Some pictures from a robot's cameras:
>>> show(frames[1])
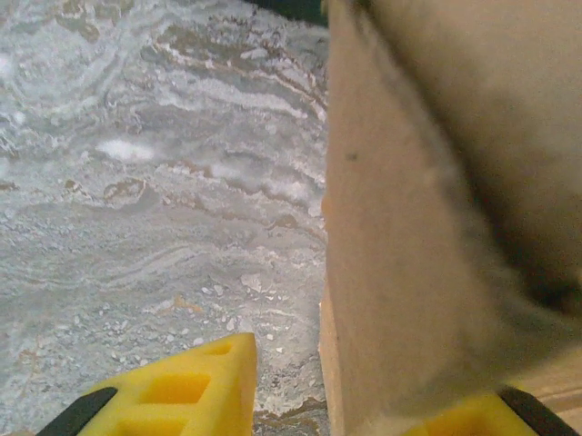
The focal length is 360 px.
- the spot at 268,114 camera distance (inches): 8
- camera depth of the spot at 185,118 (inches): 8
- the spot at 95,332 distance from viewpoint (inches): 6
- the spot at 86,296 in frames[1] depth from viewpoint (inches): 7
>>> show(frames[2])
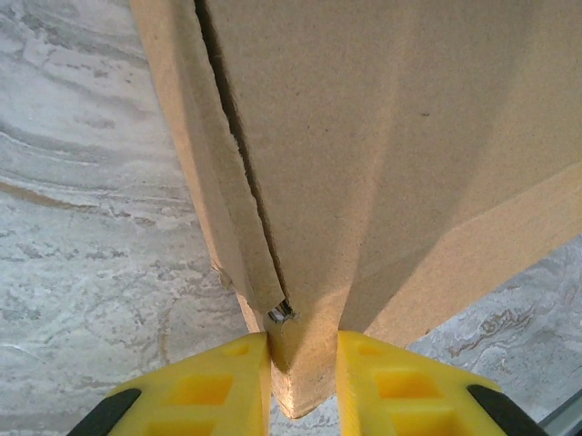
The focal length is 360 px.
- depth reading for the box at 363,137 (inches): 3
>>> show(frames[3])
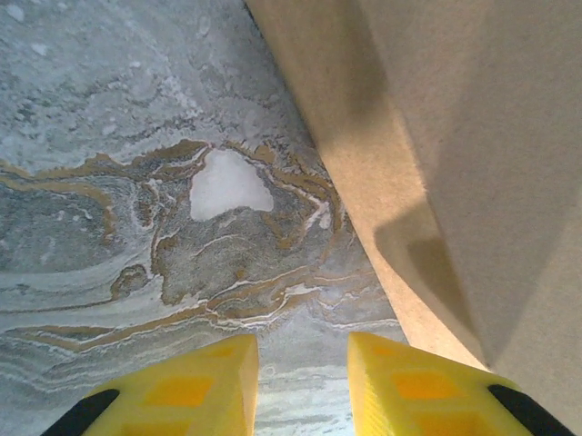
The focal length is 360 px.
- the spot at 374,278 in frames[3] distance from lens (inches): 5
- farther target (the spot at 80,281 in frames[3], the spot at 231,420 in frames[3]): spot at 80,281 in frames[3]
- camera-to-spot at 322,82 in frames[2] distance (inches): 3
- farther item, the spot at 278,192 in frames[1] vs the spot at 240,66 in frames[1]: spot at 240,66 in frames[1]
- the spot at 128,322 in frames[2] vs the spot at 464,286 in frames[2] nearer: spot at 128,322 in frames[2]
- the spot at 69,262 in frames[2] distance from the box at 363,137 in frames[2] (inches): 3
